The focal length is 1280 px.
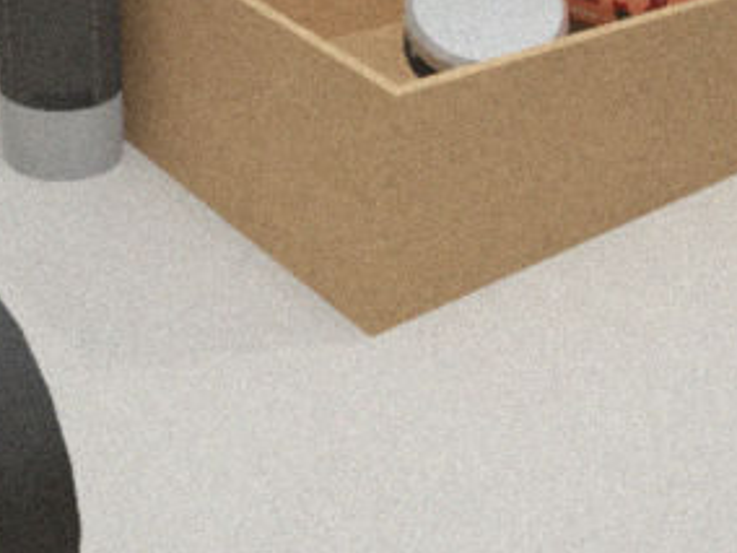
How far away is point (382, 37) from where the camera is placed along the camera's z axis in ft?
2.708

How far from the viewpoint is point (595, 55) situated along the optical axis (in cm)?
57.3

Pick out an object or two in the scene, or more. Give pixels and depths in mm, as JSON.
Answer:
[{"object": "can", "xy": [478, 11], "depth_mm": 642}]

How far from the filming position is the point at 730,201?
694 millimetres

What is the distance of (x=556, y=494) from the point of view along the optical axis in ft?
1.627

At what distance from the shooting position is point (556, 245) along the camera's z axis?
630 millimetres
